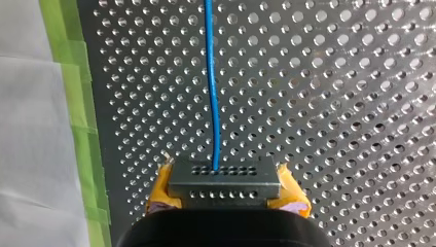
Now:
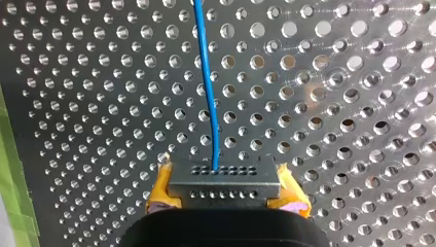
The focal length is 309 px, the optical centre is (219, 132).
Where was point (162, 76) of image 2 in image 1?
[222, 109]
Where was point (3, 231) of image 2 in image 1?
[78, 221]
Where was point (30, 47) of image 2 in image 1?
[121, 86]
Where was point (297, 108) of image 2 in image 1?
[319, 133]
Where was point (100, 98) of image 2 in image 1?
[173, 122]
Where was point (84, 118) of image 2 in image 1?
[159, 136]
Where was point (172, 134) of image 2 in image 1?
[226, 148]
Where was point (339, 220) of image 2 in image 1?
[347, 209]
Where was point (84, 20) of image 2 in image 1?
[167, 69]
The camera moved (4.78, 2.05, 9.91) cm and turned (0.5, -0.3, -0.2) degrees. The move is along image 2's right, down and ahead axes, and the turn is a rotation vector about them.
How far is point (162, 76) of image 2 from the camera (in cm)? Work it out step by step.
In image 1: (222, 109)
Lens distortion: small
With the camera's turn undone = (222, 109) rotated by (-0.5, 0.3, 0.2) degrees = (224, 112)
Parallax in x = 224 - 162 = 62 px
Pixels from centre = 224 - 219 = 5 px
Depth = (focal length * move right - pixels from centre * move ahead) / parallax = (309 * 4.78 - 5 * 9.91) / 62 = (1477.02 - 49.55) / 62 = 1427.47 / 62 = 23.0 cm
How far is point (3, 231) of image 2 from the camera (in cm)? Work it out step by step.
In image 1: (78, 221)
Lens distortion: small
With the camera's turn undone = (78, 221) rotated by (-0.5, 0.3, 0.2) degrees = (79, 223)
Parallax in x = 79 - 3 = 76 px
Pixels from centre = 79 - 219 = -140 px
Depth = (focal length * move right - pixels from centre * move ahead) / parallax = (309 * 4.78 - (-140) * 9.91) / 76 = (1477.02 - (-1387.4)) / 76 = 2864.42 / 76 = 37.7 cm
